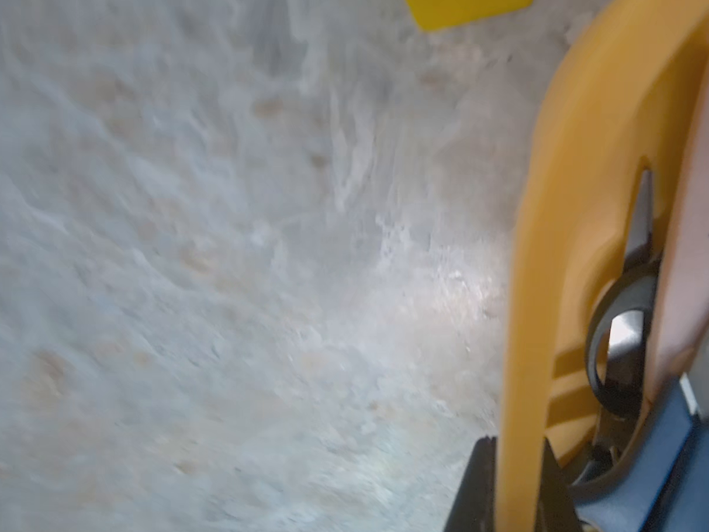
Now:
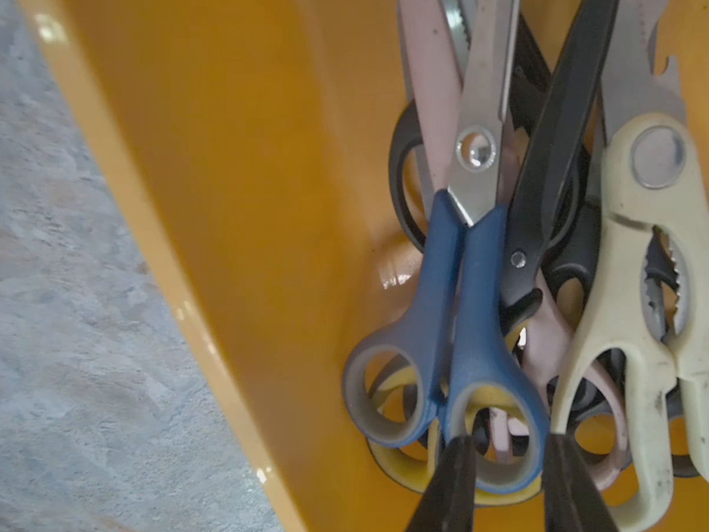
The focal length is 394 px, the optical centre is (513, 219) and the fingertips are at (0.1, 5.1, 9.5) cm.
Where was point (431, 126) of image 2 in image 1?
[675, 312]
